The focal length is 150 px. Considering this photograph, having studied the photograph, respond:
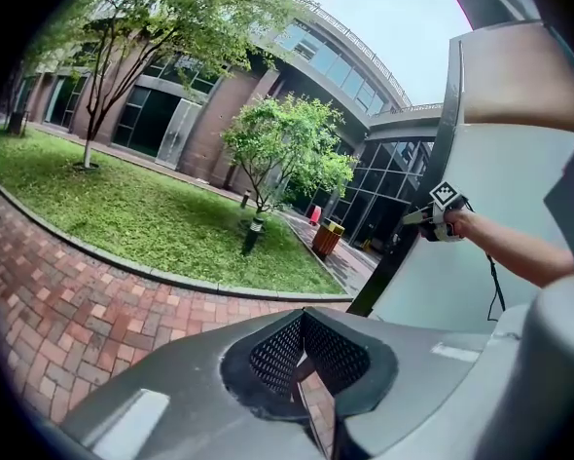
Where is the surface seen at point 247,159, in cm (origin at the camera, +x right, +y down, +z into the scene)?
(-65.4, -114.7, 222.4)

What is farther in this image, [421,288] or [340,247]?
[340,247]

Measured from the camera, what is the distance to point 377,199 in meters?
5.051

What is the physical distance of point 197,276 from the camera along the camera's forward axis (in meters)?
1.201

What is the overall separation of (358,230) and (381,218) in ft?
3.338

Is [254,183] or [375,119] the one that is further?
[375,119]

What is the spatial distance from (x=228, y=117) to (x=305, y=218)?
16.961 feet

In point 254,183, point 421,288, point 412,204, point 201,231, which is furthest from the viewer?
point 254,183

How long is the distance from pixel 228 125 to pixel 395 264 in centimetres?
630.8

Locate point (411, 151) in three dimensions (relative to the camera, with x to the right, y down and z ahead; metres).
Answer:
(4.653, -2.983, 4.036)

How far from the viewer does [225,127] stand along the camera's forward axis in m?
4.577

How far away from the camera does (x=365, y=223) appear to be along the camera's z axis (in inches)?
210.00

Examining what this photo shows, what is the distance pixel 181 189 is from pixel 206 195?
0.675m

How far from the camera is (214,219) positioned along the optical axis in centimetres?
248.9

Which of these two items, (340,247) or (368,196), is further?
(368,196)

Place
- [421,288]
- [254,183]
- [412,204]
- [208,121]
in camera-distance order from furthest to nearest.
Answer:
1. [208,121]
2. [254,183]
3. [412,204]
4. [421,288]

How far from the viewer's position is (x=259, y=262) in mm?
1885

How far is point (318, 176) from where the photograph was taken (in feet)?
7.804

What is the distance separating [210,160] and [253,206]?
8.628 feet

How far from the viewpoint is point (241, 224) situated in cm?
284.1

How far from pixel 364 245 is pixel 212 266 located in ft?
17.574

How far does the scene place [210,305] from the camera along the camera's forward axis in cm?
102.3

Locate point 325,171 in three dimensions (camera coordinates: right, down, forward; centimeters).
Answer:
(64.8, -101.0, 233.8)
